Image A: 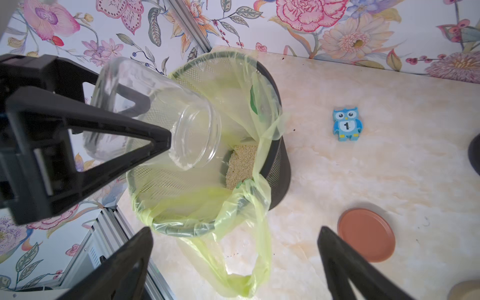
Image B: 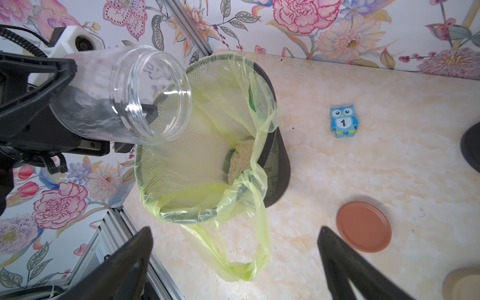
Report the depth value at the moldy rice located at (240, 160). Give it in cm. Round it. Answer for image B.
I'd estimate 45 centimetres.
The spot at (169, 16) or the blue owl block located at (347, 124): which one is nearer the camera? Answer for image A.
It looks like the blue owl block located at (347, 124) is nearer.
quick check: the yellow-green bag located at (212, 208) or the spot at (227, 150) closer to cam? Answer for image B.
The yellow-green bag located at (212, 208), by the look of it.
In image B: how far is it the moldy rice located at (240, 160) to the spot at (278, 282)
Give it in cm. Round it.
It comes to 26 centimetres.
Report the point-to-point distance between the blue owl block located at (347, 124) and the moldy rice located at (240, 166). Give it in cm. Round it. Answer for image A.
26 centimetres
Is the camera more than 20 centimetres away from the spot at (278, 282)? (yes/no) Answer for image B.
yes
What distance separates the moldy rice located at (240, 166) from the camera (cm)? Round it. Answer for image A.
Its depth is about 43 centimetres.
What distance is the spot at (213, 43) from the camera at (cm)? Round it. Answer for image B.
Roughly 69 centimetres.
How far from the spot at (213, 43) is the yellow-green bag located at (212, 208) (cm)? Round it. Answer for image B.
Straight line: 68 centimetres.
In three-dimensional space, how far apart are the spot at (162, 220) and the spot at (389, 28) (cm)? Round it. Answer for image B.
Roughly 51 centimetres.
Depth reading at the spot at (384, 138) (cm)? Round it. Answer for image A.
It's 35 centimetres away.
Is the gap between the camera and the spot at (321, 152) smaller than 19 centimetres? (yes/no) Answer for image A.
no
